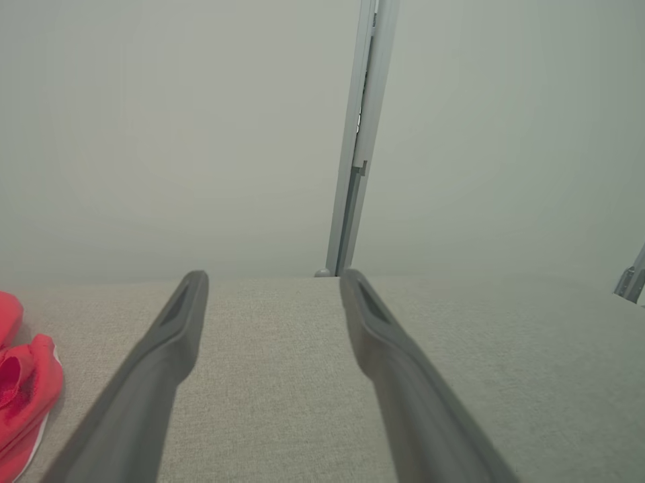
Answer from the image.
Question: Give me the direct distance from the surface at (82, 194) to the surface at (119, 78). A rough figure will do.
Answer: 8 inches.

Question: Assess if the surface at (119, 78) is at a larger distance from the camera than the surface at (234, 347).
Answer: Yes.

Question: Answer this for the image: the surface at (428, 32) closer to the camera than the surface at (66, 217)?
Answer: No.

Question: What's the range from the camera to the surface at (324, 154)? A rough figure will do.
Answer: 27 inches.

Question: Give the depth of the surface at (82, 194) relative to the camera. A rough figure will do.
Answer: 21 inches.

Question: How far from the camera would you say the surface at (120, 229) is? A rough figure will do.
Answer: 23 inches.

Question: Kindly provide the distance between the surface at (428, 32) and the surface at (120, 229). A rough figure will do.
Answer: 28 inches.

